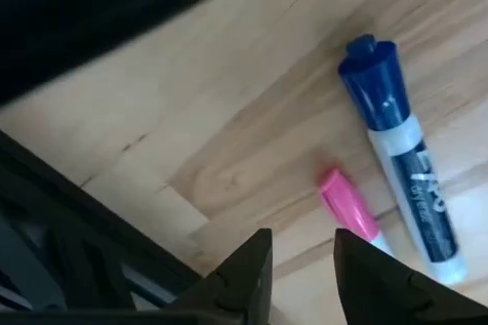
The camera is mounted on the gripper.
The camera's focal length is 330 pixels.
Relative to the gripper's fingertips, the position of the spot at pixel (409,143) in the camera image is higher.
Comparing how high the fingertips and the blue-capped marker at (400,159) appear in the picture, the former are lower.
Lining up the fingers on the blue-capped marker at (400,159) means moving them 0.033m to the right and 0.026m up.
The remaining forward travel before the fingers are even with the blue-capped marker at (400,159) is 0.014m.
